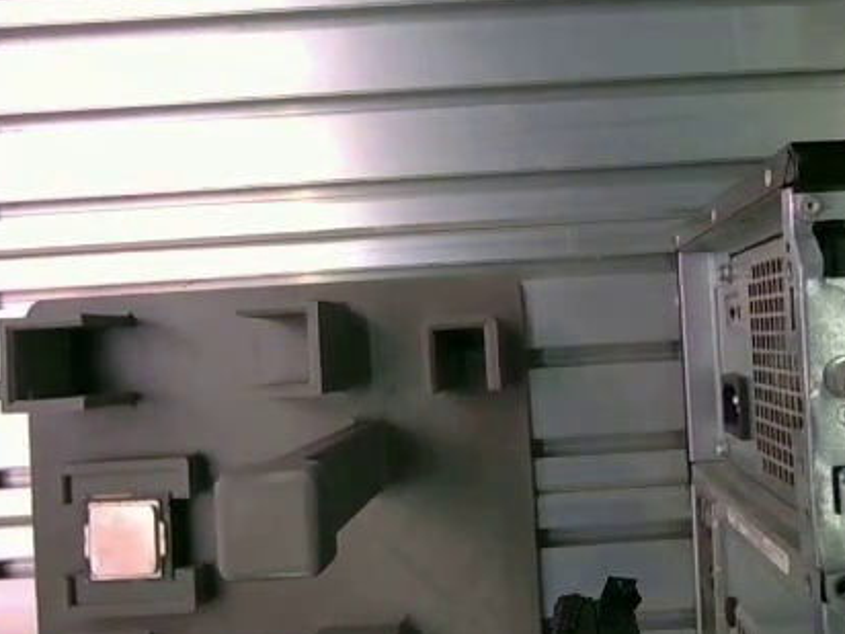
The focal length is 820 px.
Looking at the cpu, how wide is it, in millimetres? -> 34mm.
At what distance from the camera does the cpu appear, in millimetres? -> 341mm.
